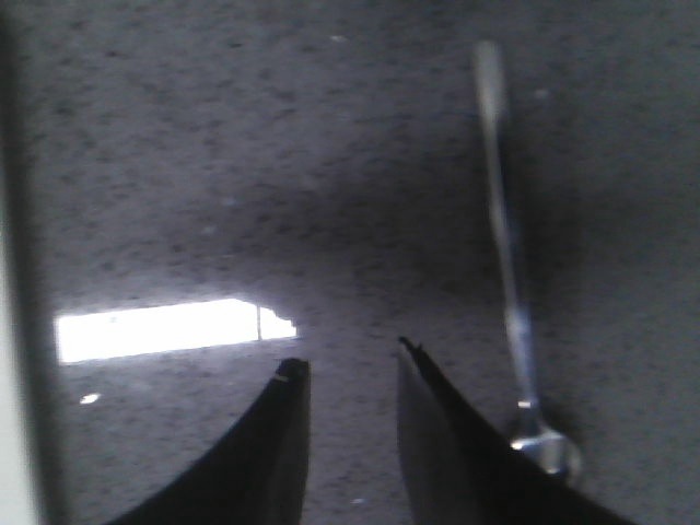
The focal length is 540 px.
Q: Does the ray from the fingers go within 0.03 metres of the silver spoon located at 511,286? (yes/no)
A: no
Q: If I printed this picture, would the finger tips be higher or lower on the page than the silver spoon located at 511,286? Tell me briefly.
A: The finger tips are lower in the picture.
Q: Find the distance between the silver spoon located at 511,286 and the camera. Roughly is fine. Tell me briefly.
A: Maybe 0.20 metres.
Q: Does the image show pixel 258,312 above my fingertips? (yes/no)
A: Yes.
